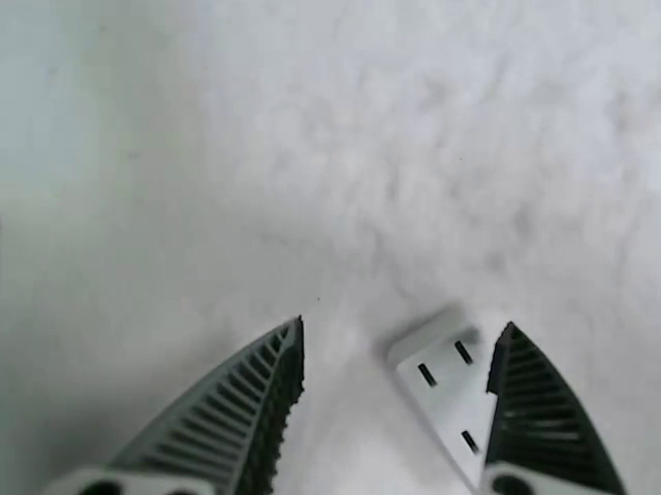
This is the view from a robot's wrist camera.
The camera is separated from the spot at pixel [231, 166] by 0.166 meters.
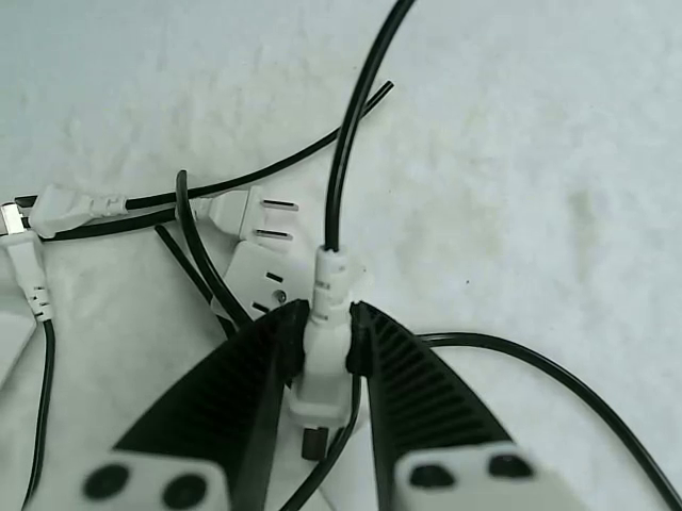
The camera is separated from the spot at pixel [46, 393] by 0.201 meters.
